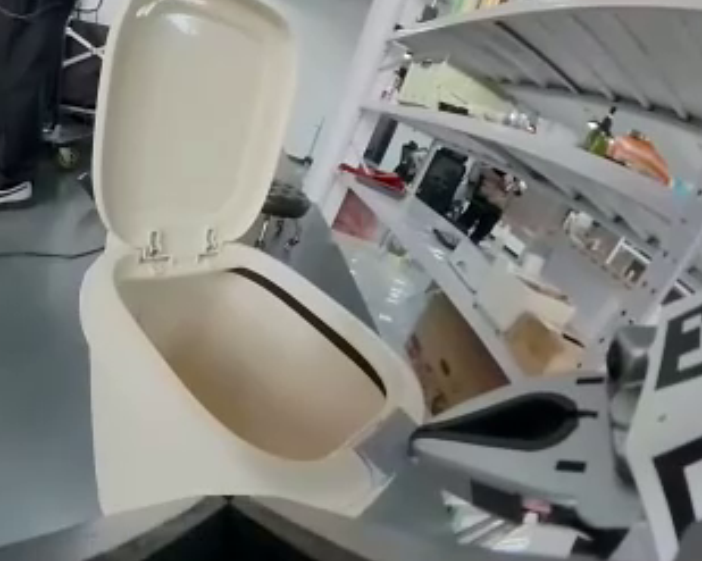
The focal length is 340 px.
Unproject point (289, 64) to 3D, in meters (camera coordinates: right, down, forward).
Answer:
(-0.046, -0.206, 0.306)

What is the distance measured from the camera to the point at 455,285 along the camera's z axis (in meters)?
1.03

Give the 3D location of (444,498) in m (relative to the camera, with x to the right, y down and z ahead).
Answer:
(0.246, 0.490, 0.742)

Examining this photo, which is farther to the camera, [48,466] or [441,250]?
[441,250]

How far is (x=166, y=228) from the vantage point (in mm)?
281

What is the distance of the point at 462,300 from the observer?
38.07 inches

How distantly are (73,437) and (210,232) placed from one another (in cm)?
45.2

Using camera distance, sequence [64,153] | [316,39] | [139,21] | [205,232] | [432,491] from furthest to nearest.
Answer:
[316,39]
[64,153]
[432,491]
[205,232]
[139,21]

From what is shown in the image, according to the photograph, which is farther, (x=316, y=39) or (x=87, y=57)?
(x=316, y=39)

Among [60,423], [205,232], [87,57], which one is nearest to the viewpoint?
[205,232]

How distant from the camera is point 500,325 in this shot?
0.82 meters

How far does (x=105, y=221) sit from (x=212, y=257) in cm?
12.5

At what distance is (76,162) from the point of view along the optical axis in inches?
53.77

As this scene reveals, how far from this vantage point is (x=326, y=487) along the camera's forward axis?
16.4 cm

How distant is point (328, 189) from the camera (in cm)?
240.1

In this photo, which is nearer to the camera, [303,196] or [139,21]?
[139,21]

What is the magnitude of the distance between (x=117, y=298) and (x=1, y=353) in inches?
23.00

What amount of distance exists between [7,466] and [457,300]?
1071 mm

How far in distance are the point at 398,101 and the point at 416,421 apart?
66.86 inches

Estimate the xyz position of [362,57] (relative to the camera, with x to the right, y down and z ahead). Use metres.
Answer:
(0.151, -1.439, 2.158)

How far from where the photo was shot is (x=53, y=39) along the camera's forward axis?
0.72 meters

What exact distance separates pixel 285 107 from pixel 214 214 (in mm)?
127

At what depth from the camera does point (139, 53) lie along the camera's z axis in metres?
0.19
